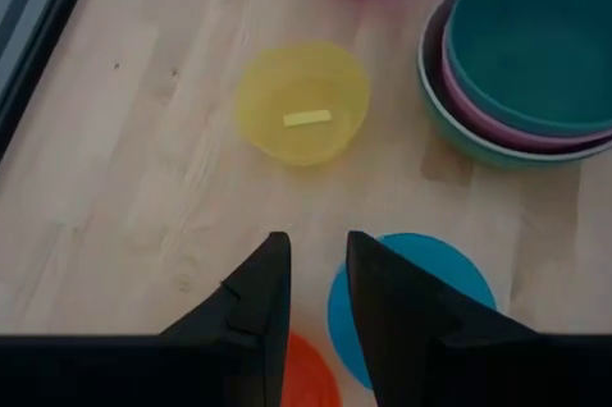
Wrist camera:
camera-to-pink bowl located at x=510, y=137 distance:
0.29 meters
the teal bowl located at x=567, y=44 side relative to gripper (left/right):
right
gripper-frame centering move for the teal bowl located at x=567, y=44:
0.21 meters right / 0.05 meters up
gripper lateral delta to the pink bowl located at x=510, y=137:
0.15 meters right
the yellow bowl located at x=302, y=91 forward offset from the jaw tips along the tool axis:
0.32 meters
